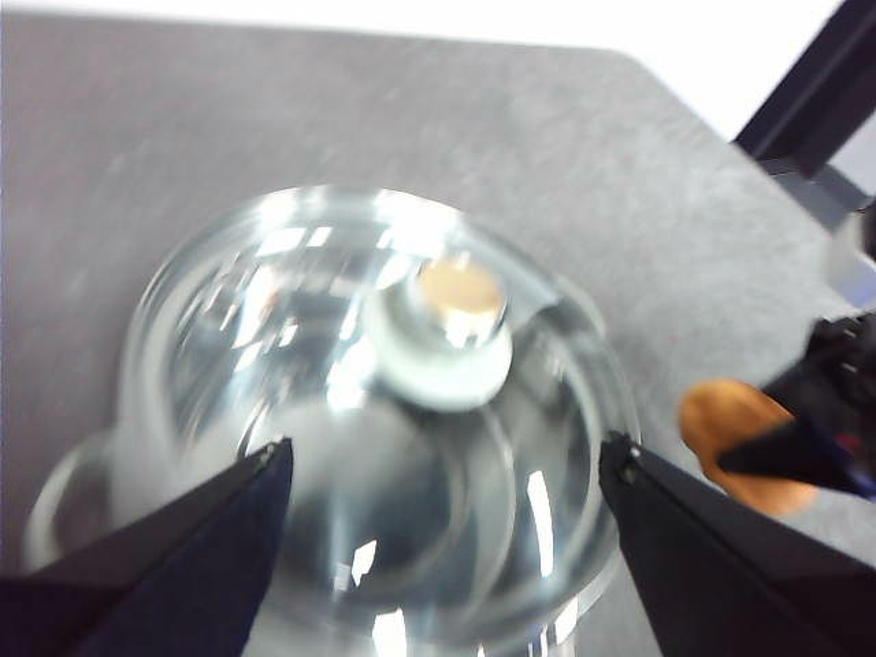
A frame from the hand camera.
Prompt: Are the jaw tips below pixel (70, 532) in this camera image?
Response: no

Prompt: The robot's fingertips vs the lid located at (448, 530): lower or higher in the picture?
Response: higher

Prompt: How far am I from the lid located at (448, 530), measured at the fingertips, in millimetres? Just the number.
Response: 255

